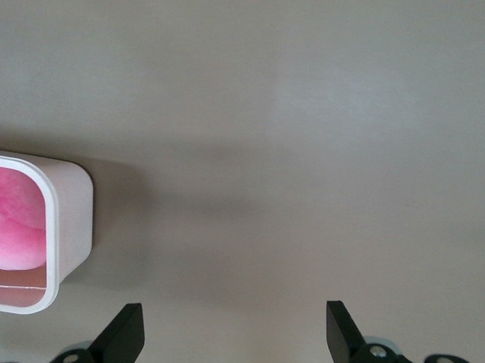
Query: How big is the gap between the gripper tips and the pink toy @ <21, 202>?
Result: About 44.2 centimetres.
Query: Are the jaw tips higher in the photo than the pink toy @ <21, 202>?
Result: No.
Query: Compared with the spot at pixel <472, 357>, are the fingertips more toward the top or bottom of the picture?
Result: Top.
